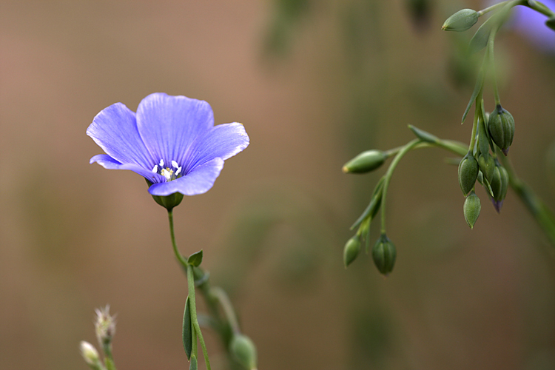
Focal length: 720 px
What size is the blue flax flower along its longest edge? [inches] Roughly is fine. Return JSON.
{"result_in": 1}
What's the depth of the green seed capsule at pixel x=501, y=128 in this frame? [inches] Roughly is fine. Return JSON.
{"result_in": 4}
